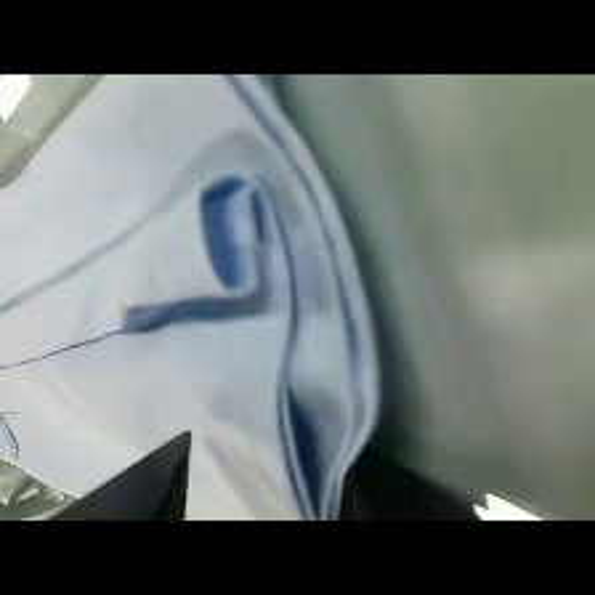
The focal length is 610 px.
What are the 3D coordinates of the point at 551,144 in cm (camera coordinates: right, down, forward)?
(5.1, -3.2, 10.6)

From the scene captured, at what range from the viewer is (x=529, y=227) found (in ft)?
0.38

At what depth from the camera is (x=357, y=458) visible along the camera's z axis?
170mm

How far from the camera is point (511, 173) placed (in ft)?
0.37

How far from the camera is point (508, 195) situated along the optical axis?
4.54 inches

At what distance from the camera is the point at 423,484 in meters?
0.15

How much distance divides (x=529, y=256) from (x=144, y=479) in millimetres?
101

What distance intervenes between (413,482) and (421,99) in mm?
89

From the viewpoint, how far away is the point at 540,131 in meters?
0.11

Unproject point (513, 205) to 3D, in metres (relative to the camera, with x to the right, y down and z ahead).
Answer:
(0.048, -0.024, 0.115)

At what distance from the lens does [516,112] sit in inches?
4.26

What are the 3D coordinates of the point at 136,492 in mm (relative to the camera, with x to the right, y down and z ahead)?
(-28, 38, 143)

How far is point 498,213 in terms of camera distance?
118mm

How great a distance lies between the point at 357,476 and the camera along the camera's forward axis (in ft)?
0.54
